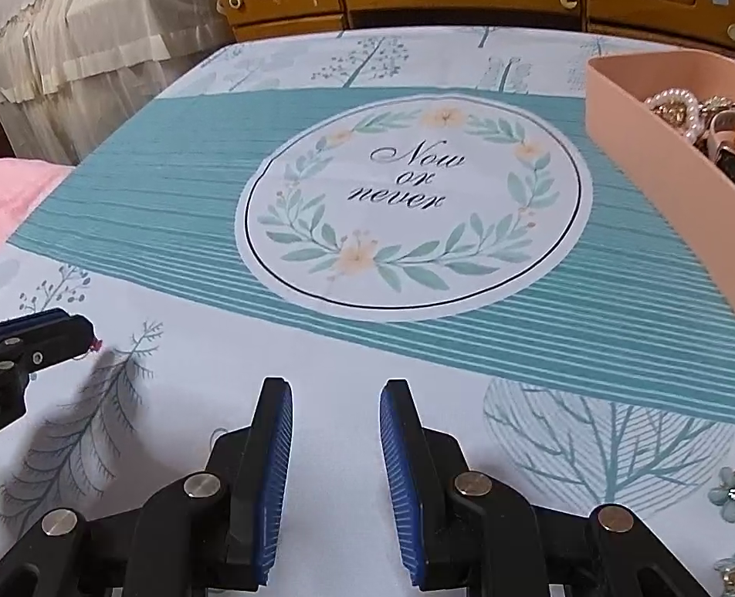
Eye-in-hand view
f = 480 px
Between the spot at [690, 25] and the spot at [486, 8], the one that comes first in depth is the spot at [690, 25].
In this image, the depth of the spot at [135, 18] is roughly 1.228 metres.
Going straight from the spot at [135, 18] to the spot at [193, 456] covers 1.597 metres.
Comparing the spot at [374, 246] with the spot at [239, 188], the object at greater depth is the spot at [239, 188].
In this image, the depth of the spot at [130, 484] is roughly 0.166 metres.
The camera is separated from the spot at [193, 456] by 0.172 metres.
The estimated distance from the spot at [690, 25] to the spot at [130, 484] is 1.115 metres.
